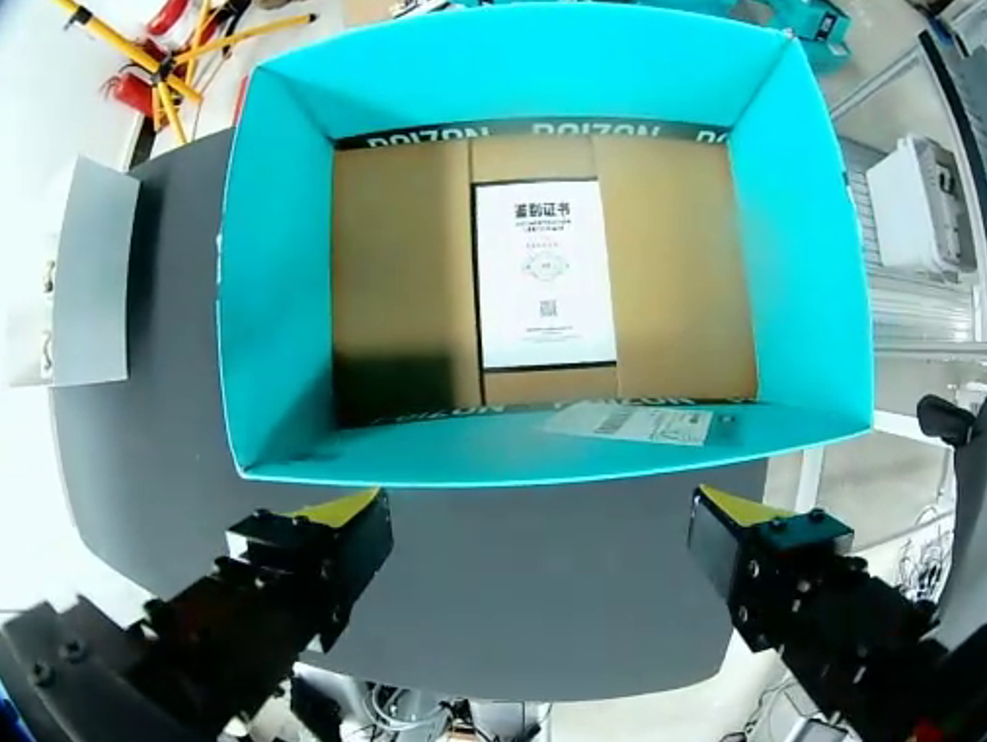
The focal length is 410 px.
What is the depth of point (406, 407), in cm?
34.7
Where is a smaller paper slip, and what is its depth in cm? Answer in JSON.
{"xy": [631, 418], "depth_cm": 27.4}
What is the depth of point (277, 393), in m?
0.248
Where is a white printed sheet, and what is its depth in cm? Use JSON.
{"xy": [547, 274], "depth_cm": 34.8}
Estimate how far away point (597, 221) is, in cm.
34.7
